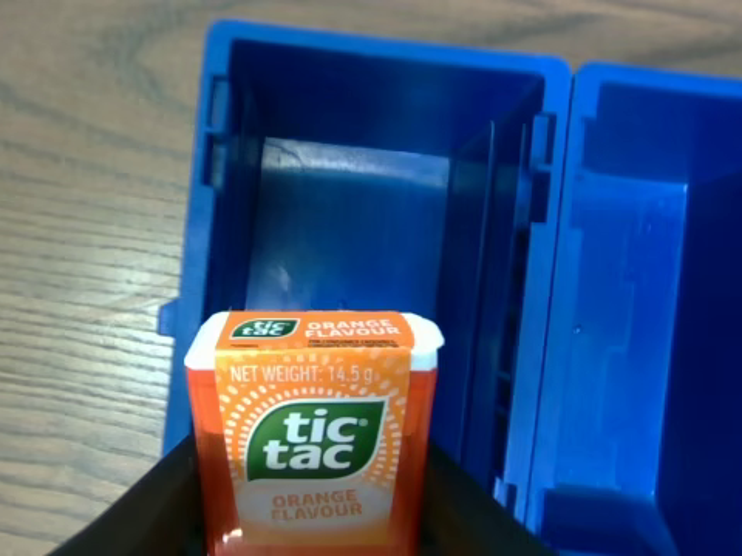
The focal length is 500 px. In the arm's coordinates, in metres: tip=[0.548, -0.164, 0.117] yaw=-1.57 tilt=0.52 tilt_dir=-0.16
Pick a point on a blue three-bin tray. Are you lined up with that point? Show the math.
Blue three-bin tray: pixel (223, 184)
Going straight down, the gripper lands at: (302, 464)
Offset right in the picture ≈ -0.022 m
Offset up in the picture ≈ 0.064 m
Picture right, in the arm's axes = (cos(yaw), sin(yaw)) = (cos(-1.57), sin(-1.57)) = (0.001, -1.000)
Picture up, in the arm's axes = (-sin(yaw), cos(yaw)) = (1.000, 0.001)
Move = offset right × picture right + offset up × picture up = -0.022 × (0.001, -1.000) + 0.064 × (1.000, 0.001) = (0.064, 0.022) m
New position = tip + move = (0.548, -0.164) + (0.064, 0.022) = (0.612, -0.142) m
Length of the move = √(0.064² + 0.022²) = 0.068 m
Lined up (within 0.02 m)? 0.068 ≥ 0.02, so no
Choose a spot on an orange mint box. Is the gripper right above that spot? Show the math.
Orange mint box: pixel (317, 405)
Going straight down, the gripper lands at: (302, 464)
Offset right in the picture ≈ 0.001 m
Offset up in the picture ≈ 0.017 m
Picture right, in the arm's axes = (cos(yaw), sin(yaw)) = (cos(-1.57), sin(-1.57)) = (0.001, -1.000)
Picture up, in the arm's axes = (-sin(yaw), cos(yaw)) = (1.000, 0.001)
Move = offset right × picture right + offset up × picture up = 0.001 × (0.001, -1.000) + 0.017 × (1.000, 0.001) = (0.017, -0.001) m
New position = tip + move = (0.548, -0.164) + (0.017, -0.001) = (0.565, -0.165) m
Length of the move = √(0.017² + (-0.001)²) = 0.017 m
Lined up (within 0.02 m)? 0.017 < 0.02, so yes
